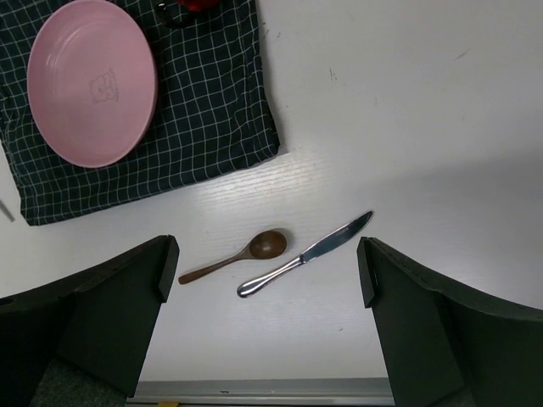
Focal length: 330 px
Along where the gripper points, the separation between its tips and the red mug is 280 mm.
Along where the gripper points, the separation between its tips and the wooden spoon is 120 mm.
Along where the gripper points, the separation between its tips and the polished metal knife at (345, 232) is 124 mm.
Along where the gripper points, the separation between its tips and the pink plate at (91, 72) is 317 mm.
